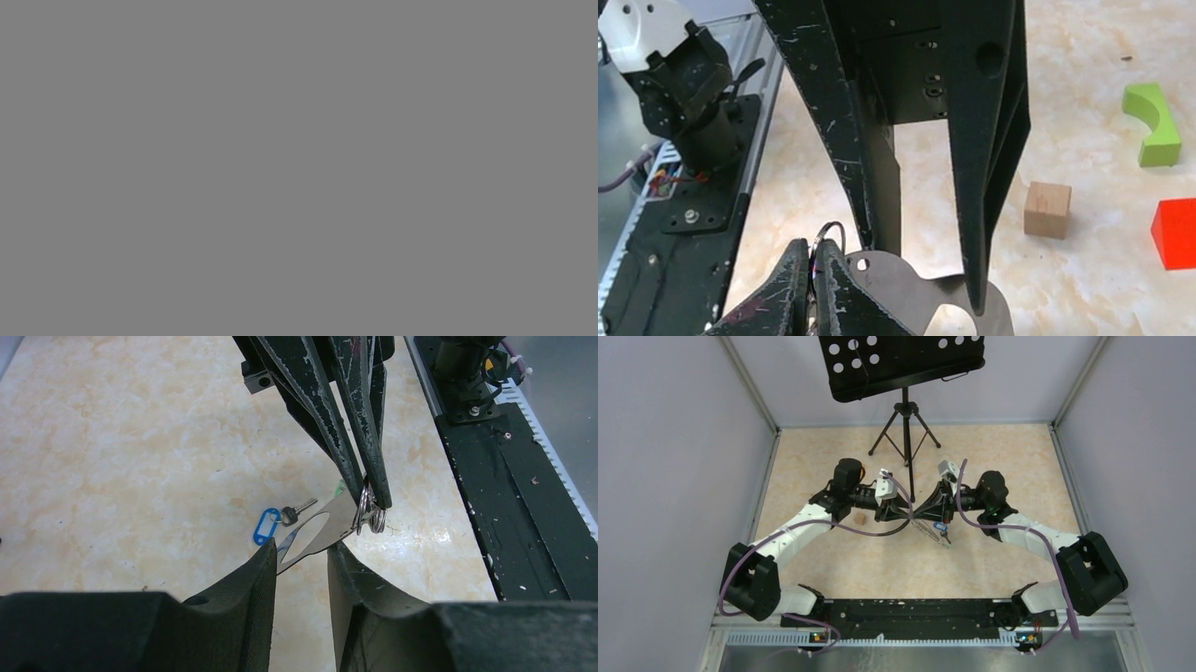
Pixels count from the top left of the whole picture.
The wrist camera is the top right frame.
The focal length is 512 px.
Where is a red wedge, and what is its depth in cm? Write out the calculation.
Location: (1179, 233)
Endpoints: (1174, 200), (1181, 269)
Span in pixels = sqrt((1181 - 1174)^2 + (269 - 200)^2) = 69 px
Actual span ≈ 4.9 cm
Distance = focal length * actual span / span in pixels = 512 * 4.9 / 69 = 36.4 cm
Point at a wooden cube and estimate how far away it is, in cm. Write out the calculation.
Location: (1046, 210)
Endpoints: (1044, 236), (1050, 183)
Span in pixels = sqrt((1050 - 1044)^2 + (236 - 183)^2) = 53 px
Actual span ≈ 4.0 cm
Distance = focal length * actual span / span in pixels = 512 * 4.0 / 53 = 38.6 cm
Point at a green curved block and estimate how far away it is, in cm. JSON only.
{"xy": [1151, 125], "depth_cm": 43.1}
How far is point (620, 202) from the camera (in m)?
0.55
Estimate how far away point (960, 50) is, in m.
0.14
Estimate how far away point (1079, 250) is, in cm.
37.8
